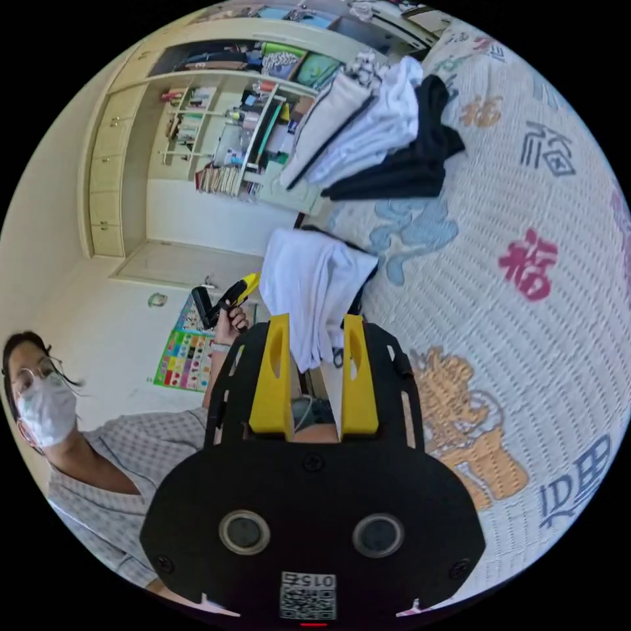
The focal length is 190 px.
### Which has more distance from the camera: the surface at (273, 405) or the surface at (186, 232)?
surface at (186, 232)

### Give me the difference in range between the surface at (224, 206) and the surface at (377, 415), the first being farther. [inches]
67.3

### How far is the surface at (390, 388) from me, looking through this camera? [inches]
2.8

### Distance of the surface at (257, 399) from the lens? [inches]
2.7

### Estimate how far from the lens the surface at (175, 286) is. [inches]
58.5

### how far between the surface at (390, 388) and the surface at (273, 405)
[inches]
1.9

